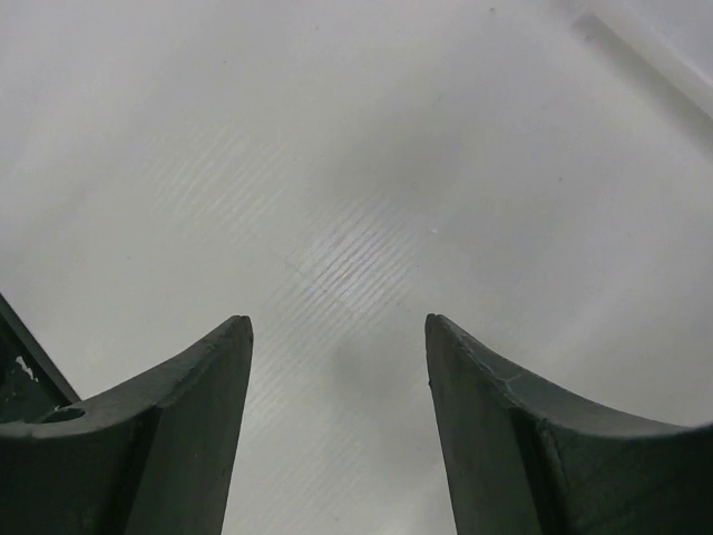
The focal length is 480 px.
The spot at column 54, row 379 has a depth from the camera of twenty-four centimetres.
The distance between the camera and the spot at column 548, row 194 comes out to twenty centimetres.
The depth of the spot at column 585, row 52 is twenty-one centimetres.
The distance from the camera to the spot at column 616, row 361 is nineteen centimetres.
